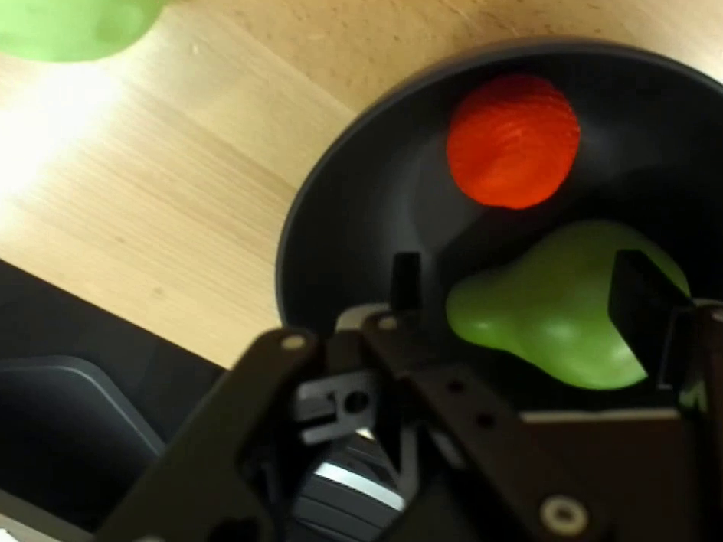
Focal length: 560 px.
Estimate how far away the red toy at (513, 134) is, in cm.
17.0
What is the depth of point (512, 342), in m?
0.221
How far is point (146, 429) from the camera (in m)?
1.065
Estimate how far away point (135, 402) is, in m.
1.035
